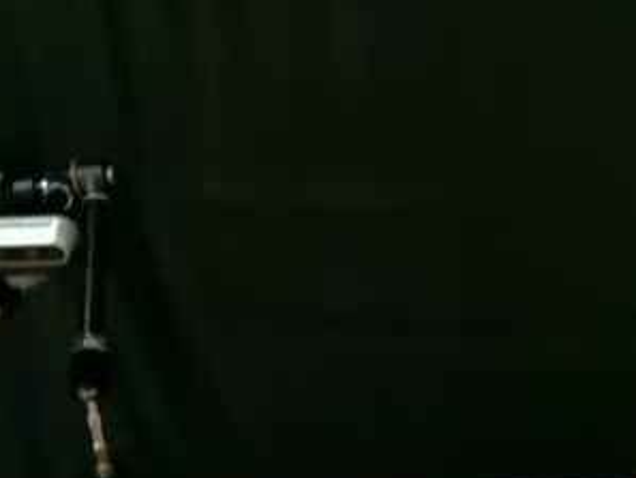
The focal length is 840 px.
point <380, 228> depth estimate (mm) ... 728
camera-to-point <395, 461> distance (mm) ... 783
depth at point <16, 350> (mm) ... 766
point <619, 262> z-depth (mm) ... 722
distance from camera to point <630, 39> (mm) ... 678
